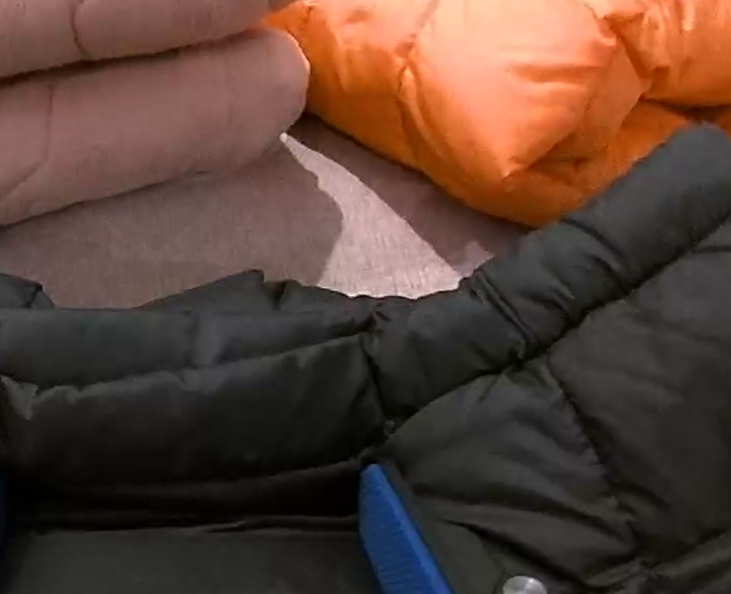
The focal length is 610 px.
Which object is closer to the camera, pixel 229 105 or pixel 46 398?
pixel 46 398

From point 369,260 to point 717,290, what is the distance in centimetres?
9.8

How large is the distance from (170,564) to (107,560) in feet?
0.036

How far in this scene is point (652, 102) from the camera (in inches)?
7.17

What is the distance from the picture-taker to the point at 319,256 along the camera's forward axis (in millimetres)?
172

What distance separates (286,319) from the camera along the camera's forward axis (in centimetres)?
12.5

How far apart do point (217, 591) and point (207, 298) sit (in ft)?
0.223

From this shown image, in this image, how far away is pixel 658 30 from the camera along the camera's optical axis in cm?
15.8

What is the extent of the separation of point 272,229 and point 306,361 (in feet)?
0.227

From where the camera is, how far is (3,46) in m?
0.126

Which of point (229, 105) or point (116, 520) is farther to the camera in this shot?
point (229, 105)

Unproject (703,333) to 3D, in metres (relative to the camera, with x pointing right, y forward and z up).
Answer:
(0.063, 0.100, -0.006)

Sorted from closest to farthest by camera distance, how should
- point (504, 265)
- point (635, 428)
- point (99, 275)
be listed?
point (635, 428) → point (504, 265) → point (99, 275)

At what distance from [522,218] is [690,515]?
10.3 centimetres

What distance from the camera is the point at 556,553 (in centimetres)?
10.0

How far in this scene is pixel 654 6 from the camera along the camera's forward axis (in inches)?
6.21

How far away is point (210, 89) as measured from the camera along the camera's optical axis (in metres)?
0.166

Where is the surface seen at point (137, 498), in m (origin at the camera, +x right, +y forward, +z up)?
(-0.040, 0.103, -0.037)

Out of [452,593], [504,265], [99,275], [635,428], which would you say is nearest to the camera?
[452,593]

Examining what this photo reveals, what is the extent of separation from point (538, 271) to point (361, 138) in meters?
0.101

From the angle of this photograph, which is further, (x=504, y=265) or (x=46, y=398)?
(x=504, y=265)

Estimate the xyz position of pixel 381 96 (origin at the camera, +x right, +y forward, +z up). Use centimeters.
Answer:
(0.7, 18.4, 6.1)

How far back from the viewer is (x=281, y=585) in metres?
0.095
